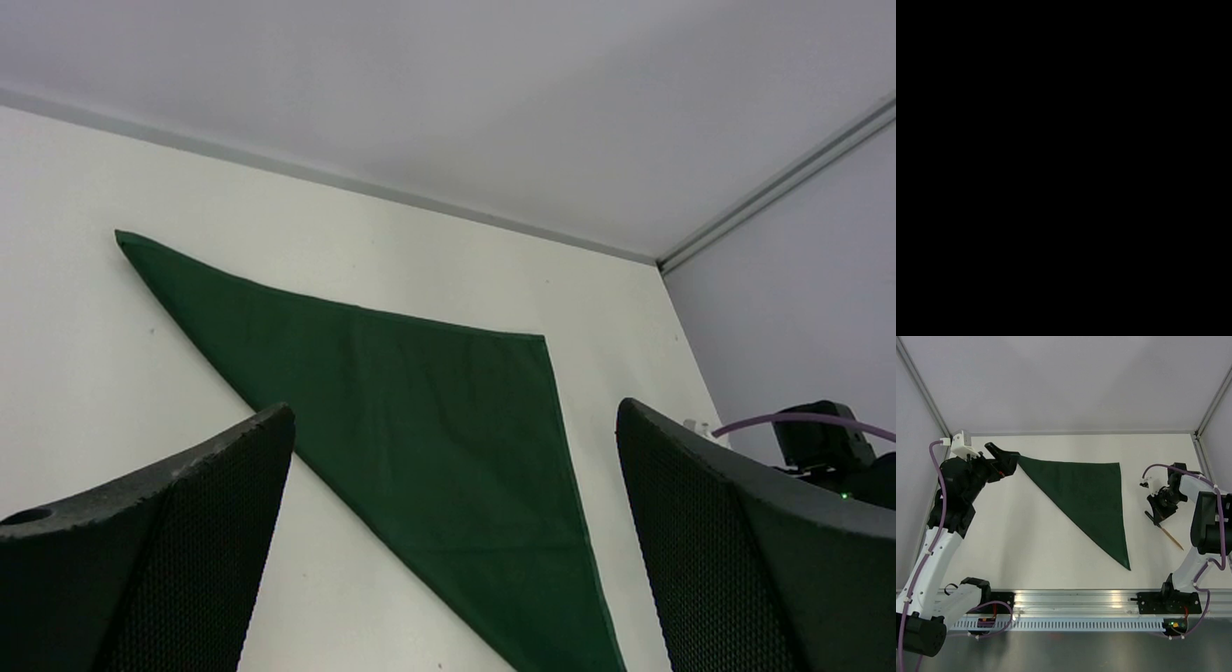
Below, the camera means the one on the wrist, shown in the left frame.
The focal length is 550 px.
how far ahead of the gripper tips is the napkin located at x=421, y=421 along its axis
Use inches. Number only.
8.0
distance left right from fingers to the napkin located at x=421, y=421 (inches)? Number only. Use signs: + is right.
-1.3
